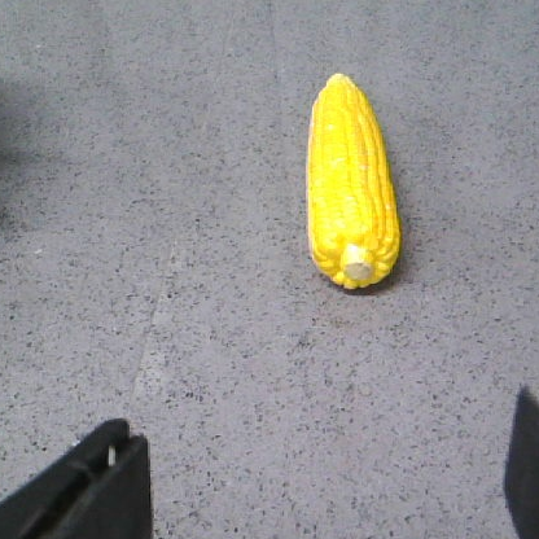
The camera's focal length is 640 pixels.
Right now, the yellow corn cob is 0.233 meters from the gripper tips.
